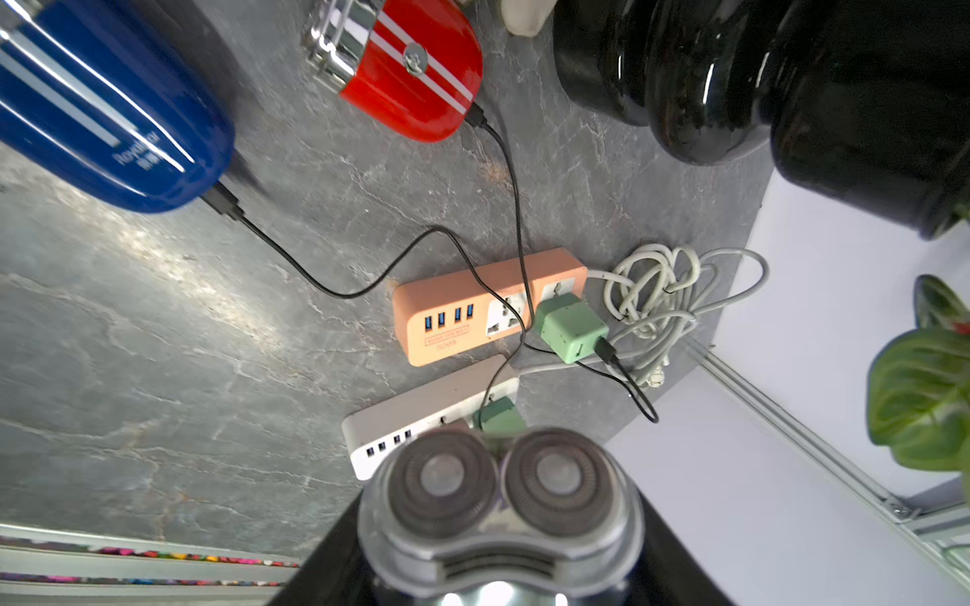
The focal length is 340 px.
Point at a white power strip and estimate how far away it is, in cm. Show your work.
Location: (379, 427)
Endpoints: (348, 450), (483, 395)
Size in the image = √((483 − 348)² + (450 − 395)²) = 146 px
True size ≈ 11.8 cm
Distance = focal length × true size ÷ size in the image = 340 × 11.8 ÷ 146 = 27.5 cm
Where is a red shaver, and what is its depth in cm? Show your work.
Location: (395, 53)
Endpoints: (318, 71), (482, 71)
Size in the image = 482 − 318 = 164 px
True size ≈ 7.0 cm
Distance = focal length × true size ÷ size in the image = 340 × 7.0 ÷ 164 = 14.5 cm
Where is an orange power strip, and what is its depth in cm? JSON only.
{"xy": [449, 316], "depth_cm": 23.4}
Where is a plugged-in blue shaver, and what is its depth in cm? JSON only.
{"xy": [109, 112], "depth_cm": 10.5}
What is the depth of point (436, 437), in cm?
7.1
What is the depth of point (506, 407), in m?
0.324
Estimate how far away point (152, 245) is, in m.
0.155
